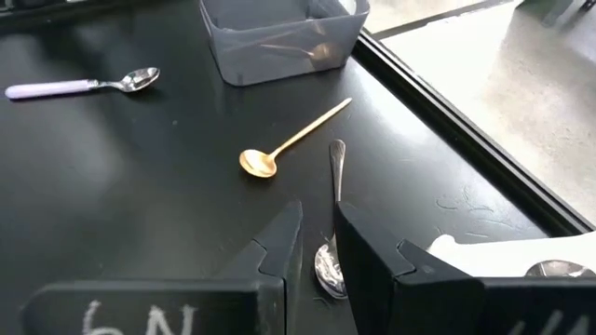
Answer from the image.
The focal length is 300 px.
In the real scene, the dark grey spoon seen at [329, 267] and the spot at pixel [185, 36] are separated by 0.369 metres, point to point.
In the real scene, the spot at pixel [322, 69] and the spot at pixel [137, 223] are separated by 0.289 metres, point to point.
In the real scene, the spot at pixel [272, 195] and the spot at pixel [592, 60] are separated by 2.748 metres, point to point.
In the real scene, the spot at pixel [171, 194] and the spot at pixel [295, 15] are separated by 0.332 metres, point to point.
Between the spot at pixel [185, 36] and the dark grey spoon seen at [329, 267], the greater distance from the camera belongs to the spot at pixel [185, 36].
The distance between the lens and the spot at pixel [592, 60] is 2.019 metres.
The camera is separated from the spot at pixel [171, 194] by 0.293 metres.
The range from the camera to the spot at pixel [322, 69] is 0.408 metres.
